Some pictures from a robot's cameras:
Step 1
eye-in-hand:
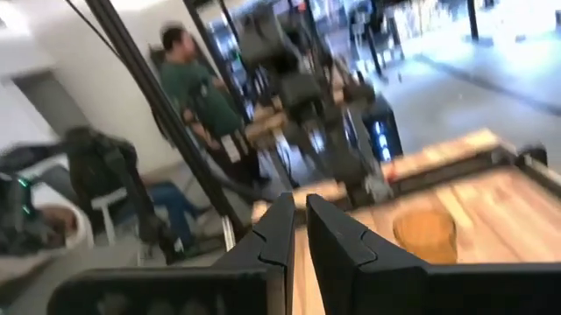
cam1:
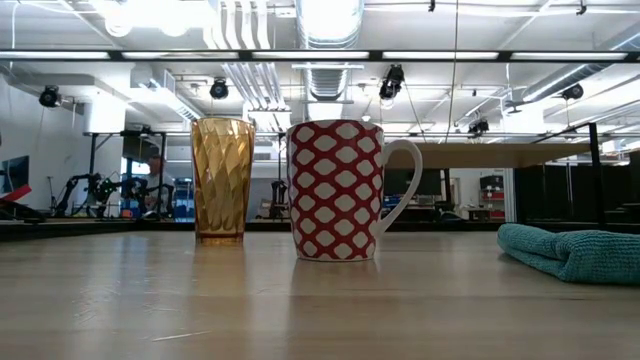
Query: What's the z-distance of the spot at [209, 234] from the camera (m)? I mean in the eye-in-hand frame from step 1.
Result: 0.95 m.
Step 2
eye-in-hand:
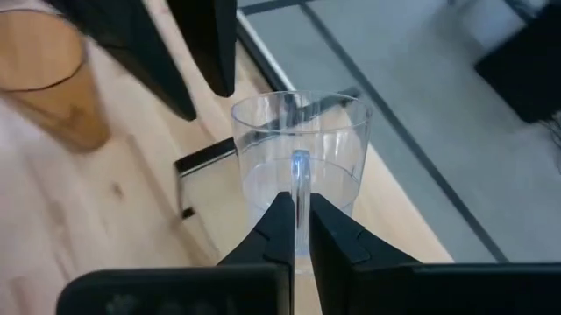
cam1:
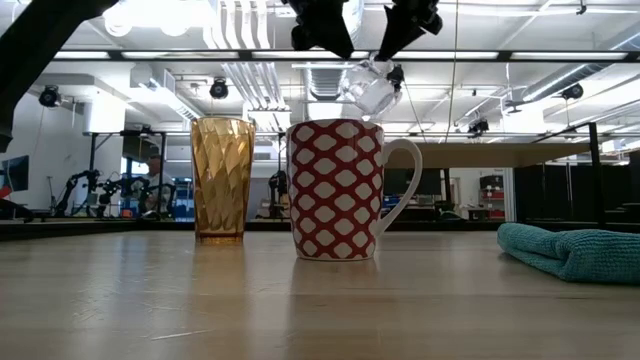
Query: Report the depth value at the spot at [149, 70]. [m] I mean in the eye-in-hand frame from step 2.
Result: 0.09 m.
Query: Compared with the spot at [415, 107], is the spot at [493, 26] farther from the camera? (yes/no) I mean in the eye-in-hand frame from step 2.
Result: Yes.
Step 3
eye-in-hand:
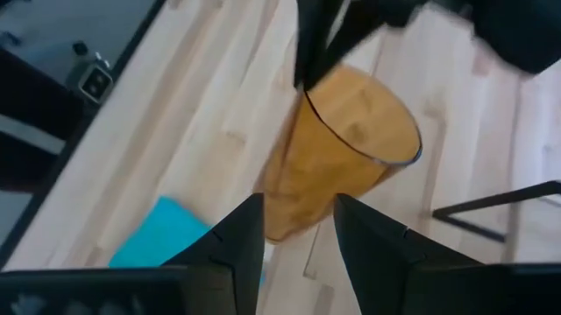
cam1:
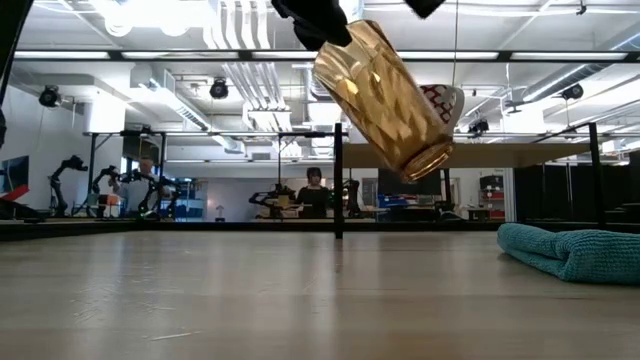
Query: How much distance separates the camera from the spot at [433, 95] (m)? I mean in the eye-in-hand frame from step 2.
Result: 1.97 m.
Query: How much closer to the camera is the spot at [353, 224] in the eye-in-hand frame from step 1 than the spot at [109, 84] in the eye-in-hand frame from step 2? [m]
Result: 0.34 m.
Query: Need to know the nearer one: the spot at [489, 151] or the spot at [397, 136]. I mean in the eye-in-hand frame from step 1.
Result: The spot at [489, 151].
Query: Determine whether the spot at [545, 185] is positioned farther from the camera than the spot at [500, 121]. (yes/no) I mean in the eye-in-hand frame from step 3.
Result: No.
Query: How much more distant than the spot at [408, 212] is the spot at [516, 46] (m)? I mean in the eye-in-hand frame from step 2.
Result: 1.67 m.
